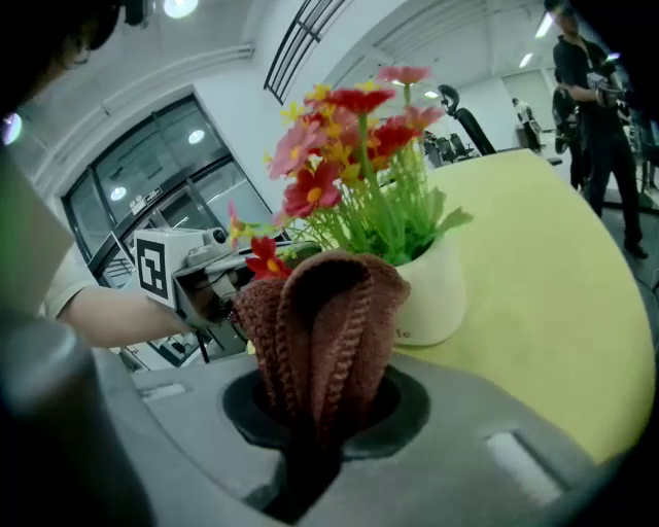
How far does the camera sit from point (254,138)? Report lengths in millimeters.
2175 millimeters.
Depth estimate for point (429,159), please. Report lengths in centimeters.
361.4 centimeters.
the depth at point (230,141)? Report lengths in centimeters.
198.0 centimeters.
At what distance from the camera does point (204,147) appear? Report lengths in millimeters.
1969 millimeters.
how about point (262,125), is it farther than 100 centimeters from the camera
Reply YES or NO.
YES.
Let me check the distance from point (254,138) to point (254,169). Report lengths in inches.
24.6 inches.
